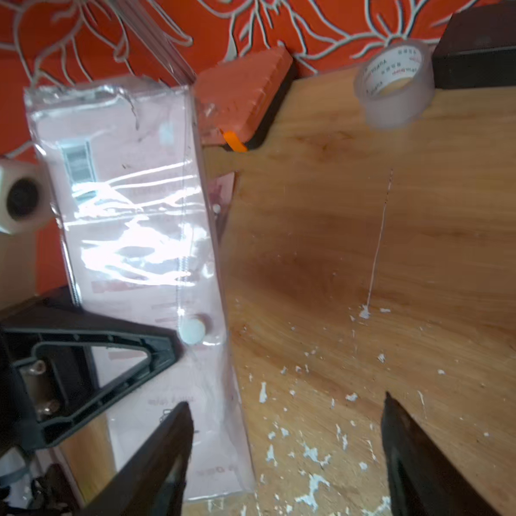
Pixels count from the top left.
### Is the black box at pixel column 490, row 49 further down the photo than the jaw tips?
No.

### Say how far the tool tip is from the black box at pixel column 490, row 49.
390 mm.

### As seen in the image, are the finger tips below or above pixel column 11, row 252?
Below.

